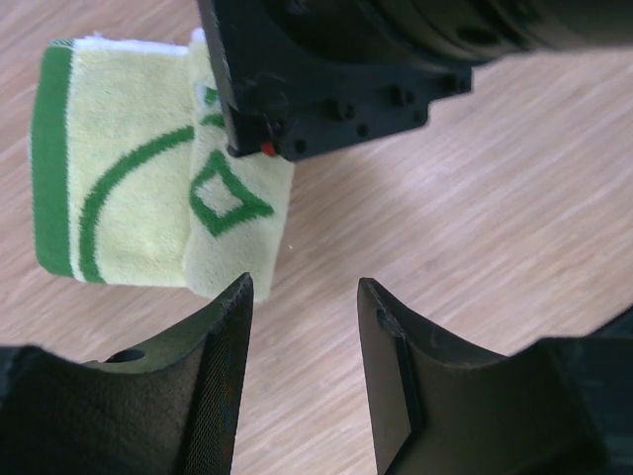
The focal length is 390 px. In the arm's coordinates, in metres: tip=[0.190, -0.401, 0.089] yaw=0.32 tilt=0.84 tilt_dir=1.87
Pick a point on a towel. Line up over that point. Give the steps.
Towel: at (143, 202)
Where the gripper would land: (306, 265)
Gap right in the picture: about -0.083 m
Gap up in the picture: about 0.035 m
Picture right, in the arm's axes = (cos(yaw), sin(yaw)) = (cos(0.32), sin(0.32)) = (0.949, 0.315)
Picture up, in the arm's axes = (-sin(yaw), cos(yaw)) = (-0.315, 0.949)
Move = gap right * picture right + gap up * picture up = -0.083 * (0.949, 0.315) + 0.035 * (-0.315, 0.949) = (-0.090, 0.007) m
New position = tip + move = (0.190, -0.401) + (-0.090, 0.007) = (0.100, -0.394) m
Length of the move = sqrt((-0.090)^2 + 0.007^2) = 0.090 m
Lined up before moving (within 0.02 m)? 0.090 >= 0.02, so no
